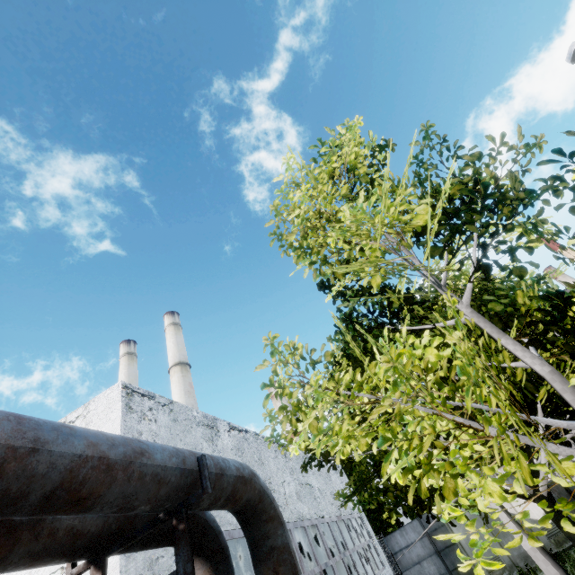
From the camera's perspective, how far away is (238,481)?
3.77m

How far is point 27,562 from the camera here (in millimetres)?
2439

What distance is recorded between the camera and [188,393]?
29.4m

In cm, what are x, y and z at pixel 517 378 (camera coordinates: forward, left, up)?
(399, -318, -126)

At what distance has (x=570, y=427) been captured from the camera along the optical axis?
2846 mm

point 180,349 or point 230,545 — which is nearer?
point 230,545

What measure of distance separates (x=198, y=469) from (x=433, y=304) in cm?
563

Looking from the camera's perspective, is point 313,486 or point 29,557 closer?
point 29,557

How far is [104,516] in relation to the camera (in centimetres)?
299

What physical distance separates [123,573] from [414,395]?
15.7ft

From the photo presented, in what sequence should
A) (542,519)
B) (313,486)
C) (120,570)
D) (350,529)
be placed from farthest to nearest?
(350,529), (313,486), (120,570), (542,519)

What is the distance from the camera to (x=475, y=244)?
4145 mm

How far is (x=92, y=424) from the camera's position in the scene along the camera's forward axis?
18.6ft

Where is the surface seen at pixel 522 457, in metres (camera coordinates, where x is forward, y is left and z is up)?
(2.45, -2.00, -1.45)

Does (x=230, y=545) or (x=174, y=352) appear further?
(x=174, y=352)

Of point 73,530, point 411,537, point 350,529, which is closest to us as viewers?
point 73,530

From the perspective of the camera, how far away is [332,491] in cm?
1460

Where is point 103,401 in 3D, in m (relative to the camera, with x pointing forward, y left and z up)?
(5.92, 3.78, -2.34)

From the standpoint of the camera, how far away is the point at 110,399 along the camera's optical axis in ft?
19.3

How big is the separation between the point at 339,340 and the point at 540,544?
452cm

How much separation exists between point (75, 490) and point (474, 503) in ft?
11.6

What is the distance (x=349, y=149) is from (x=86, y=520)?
6418 mm

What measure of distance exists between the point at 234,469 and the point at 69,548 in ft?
5.68
